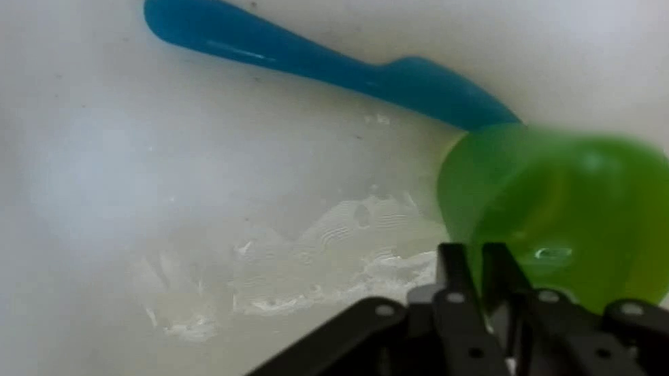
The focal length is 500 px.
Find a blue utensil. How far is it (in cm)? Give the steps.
Location: (348, 71)
Opposite edges: (144, 4), (518, 119)
Apparent size = √((518 - 144)² + (119 - 4)²) = 391 px
Physical size ≈ 16.2 cm
Depth = focal length · physical size / apparent size = 500 · 16.2 / 391 = 20.7 cm
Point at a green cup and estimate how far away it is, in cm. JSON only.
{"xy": [586, 215], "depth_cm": 18.6}
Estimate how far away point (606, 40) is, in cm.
22.8
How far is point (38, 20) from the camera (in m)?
0.189
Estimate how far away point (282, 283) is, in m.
0.239
